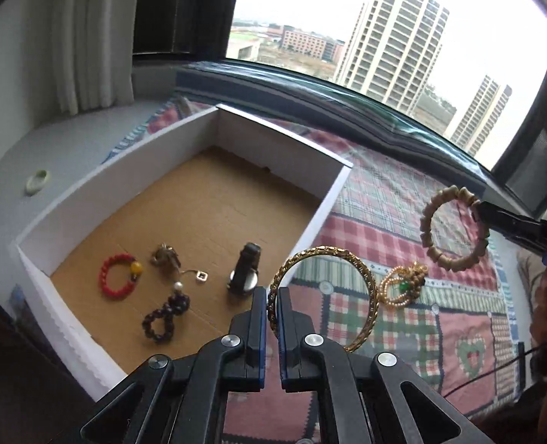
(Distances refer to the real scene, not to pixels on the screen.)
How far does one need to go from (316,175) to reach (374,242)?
6.77 inches

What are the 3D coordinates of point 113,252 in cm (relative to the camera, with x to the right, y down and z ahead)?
(-23.9, 4.3, 29.3)

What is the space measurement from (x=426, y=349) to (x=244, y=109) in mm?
747

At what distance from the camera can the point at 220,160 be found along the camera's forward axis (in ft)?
1.57

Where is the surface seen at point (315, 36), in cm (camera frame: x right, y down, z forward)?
(14.3, -62.5, 59.9)

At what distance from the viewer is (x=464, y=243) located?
512mm

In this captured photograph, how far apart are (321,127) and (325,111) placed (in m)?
0.05

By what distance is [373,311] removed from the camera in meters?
0.12

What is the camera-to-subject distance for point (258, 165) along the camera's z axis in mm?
491

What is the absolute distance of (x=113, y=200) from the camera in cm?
32.1

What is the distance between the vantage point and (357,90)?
2.310ft

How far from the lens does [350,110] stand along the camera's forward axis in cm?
61.7

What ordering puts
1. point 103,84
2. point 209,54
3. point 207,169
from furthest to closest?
point 209,54
point 103,84
point 207,169

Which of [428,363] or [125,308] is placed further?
[428,363]

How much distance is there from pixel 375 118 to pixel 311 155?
367 mm

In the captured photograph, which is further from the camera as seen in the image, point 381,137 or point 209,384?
point 381,137

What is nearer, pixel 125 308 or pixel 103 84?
pixel 125 308

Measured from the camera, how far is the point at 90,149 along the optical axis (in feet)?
1.44

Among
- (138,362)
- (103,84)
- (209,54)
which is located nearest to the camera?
(138,362)

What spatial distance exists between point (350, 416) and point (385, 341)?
0.33 m

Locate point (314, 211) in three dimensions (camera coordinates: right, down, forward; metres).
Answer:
(0.078, -0.021, 0.440)

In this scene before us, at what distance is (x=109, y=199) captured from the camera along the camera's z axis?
0.31 m

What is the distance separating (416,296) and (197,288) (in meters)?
0.37
